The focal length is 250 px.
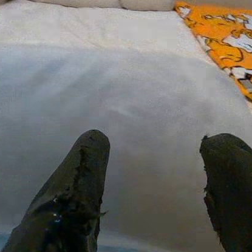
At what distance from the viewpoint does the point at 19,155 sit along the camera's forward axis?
0.163 metres

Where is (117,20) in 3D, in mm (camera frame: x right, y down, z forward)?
(-27, -347, 807)

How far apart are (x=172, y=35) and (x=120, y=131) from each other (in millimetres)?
651

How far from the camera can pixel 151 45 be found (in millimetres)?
658

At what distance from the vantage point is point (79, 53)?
0.214 metres

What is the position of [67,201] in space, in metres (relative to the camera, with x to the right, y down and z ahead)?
(-0.015, 0.019, 0.062)

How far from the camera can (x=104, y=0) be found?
91.4 centimetres

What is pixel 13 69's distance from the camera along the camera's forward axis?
19.2 cm

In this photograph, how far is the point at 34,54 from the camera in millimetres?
208

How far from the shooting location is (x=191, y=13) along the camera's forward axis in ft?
2.926

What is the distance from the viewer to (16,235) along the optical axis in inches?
2.36

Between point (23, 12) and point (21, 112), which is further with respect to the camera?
point (23, 12)

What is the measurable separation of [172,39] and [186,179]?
62.4 centimetres

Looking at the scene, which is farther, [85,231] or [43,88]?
[43,88]

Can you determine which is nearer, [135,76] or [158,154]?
[158,154]

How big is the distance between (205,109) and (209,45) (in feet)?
1.815

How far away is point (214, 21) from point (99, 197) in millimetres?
907
